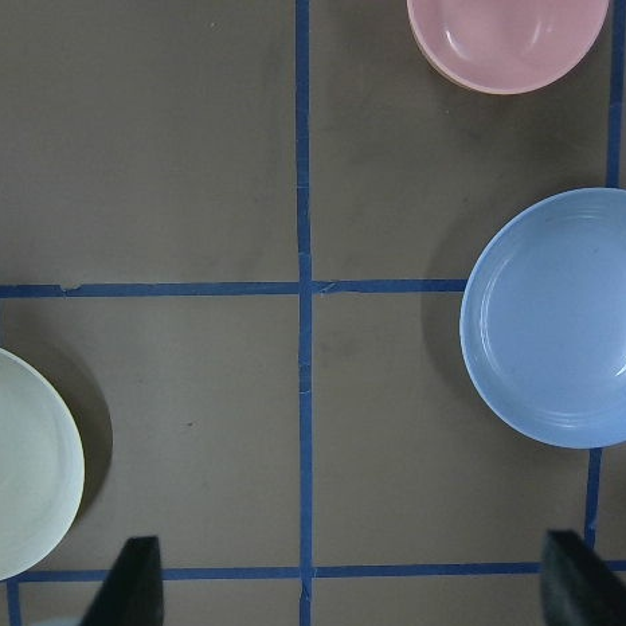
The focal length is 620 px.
Operator: With x growing to the right, is centre_x minus the pink plate located at 490,46's x greater than zero?
Robot: no
Operator: Counting pixel columns from the left edge, does the pink plate located at 490,46 come before the middle column?
Robot: no
Operator: If the blue plate located at 589,321 gets towed away from the middle of the image, which side goes last, right or left?
Robot: left
